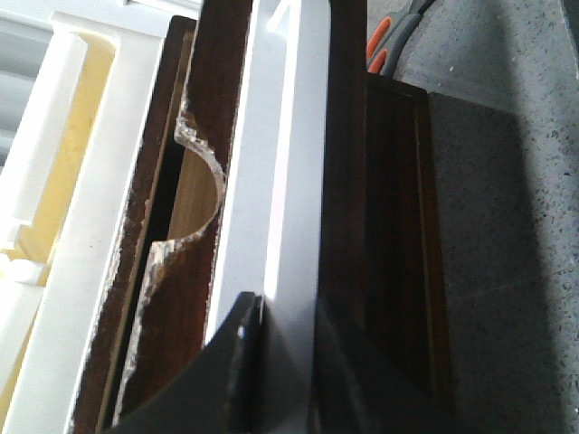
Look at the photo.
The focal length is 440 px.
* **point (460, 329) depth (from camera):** 0.276 m
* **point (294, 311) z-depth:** 0.102 m
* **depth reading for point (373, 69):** 0.465 m
